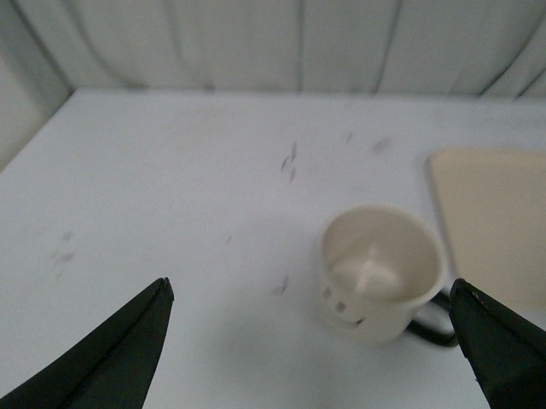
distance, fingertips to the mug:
25.9 centimetres
